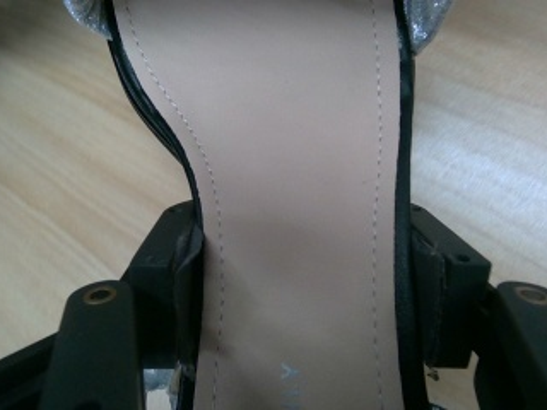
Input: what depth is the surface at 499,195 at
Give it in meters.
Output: 0.135 m
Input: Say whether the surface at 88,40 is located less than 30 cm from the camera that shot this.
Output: yes
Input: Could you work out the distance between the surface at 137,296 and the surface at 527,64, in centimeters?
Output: 15.0 cm
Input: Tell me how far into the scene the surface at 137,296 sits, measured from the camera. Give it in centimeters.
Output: 6.9 cm
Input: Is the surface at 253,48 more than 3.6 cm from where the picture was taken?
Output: yes
